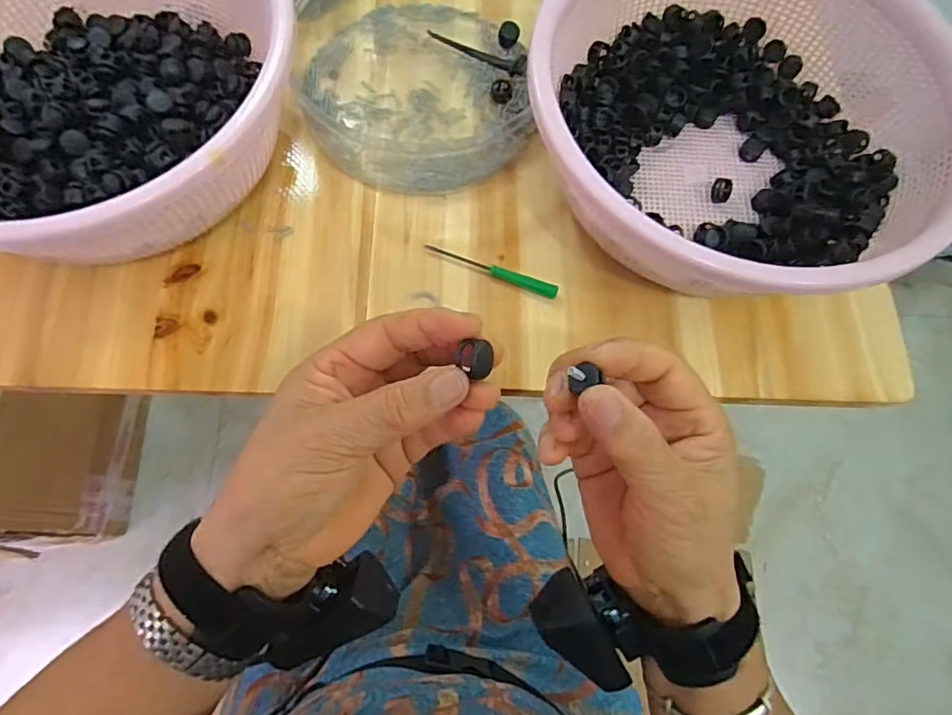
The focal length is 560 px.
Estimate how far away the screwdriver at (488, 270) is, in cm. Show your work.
Opposite edges: (425, 248), (557, 293)
True size across the line of sight ≈ 9.9 cm
Size in pixels = sqrt((557 - 425)^2 + (293 - 248)^2) = 139 px
Distance = focal length * true size / size in pixels = 560 * 9.9 / 139 = 39.9 cm
